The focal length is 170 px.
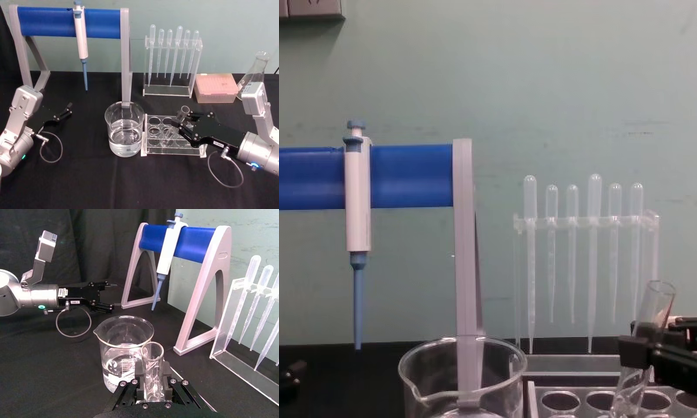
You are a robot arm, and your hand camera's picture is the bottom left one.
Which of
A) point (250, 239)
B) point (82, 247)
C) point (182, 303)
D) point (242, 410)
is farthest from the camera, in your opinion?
point (182, 303)

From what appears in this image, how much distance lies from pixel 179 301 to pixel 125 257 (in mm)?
408

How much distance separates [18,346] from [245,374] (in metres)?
0.520

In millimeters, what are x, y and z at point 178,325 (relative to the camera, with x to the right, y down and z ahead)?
(120, 37, 526)

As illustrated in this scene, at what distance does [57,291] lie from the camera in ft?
1.324

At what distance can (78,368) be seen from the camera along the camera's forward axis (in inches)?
14.23

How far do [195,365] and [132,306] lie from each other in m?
0.319

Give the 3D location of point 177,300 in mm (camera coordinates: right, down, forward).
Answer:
(229, -83, 1035)

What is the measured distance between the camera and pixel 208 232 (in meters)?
0.342

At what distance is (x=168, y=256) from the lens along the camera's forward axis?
15.90 inches

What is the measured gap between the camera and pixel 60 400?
29.7cm

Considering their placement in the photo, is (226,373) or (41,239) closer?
(41,239)

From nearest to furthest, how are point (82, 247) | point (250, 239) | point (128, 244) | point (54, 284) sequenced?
1. point (54, 284)
2. point (250, 239)
3. point (82, 247)
4. point (128, 244)

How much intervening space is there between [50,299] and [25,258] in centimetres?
43.9

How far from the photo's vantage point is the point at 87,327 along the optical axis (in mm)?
492

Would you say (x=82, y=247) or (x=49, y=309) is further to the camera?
(x=82, y=247)

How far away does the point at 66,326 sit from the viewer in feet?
1.618

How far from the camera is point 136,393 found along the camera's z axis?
134 millimetres

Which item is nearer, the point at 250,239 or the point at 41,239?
the point at 41,239

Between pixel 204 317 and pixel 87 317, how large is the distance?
0.622 m

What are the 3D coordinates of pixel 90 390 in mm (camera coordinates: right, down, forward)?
(-90, 143, 316)

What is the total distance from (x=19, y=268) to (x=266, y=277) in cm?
82.2

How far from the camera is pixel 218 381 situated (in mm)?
344
